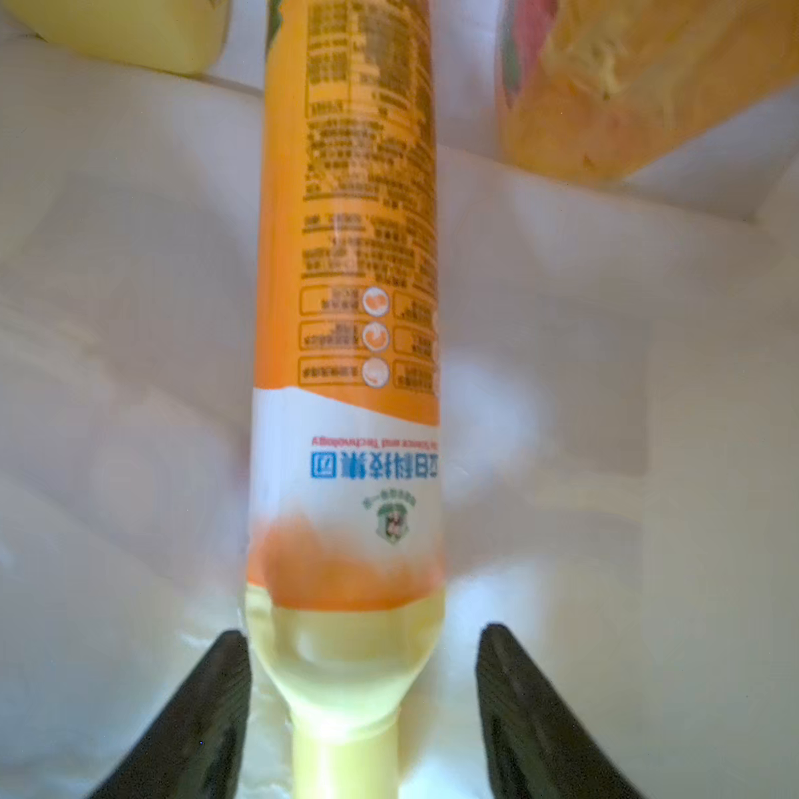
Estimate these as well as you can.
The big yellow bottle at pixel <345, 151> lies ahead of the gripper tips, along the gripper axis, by 6.4 centimetres.
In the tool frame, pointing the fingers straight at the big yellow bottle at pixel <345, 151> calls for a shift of 0.6 centimetres left and 8.9 centimetres up.
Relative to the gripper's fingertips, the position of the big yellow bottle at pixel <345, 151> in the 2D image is higher.
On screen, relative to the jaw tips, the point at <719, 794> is lower.
